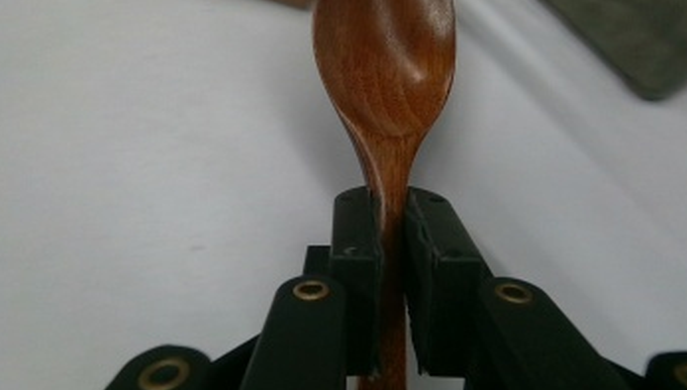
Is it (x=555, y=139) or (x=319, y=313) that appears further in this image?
(x=555, y=139)

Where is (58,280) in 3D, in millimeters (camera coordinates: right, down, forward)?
(-77, 23, 115)

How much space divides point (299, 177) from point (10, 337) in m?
0.086

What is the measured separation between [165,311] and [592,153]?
0.453ft

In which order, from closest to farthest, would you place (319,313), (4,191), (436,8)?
(319,313), (436,8), (4,191)

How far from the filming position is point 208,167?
127mm

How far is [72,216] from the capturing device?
12.0 cm

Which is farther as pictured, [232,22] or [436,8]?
[232,22]

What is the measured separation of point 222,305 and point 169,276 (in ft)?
0.055

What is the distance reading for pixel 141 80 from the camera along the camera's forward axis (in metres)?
0.133

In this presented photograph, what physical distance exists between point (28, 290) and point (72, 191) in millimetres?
28

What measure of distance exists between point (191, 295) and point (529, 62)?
0.131 m

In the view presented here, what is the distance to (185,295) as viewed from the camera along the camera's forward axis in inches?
4.57

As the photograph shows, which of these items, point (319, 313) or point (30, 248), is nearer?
point (319, 313)

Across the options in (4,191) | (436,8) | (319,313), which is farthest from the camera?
(4,191)

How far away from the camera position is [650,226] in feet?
0.435

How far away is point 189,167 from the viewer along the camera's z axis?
0.414ft

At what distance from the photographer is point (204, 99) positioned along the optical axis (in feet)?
0.435

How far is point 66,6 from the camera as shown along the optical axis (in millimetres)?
140

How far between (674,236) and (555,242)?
0.127ft

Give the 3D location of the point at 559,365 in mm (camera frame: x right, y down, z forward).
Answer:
(26, 21, 52)

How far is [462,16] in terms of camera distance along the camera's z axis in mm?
149

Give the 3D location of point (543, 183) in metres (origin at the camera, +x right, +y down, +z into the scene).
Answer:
(0.062, -0.004, 0.134)
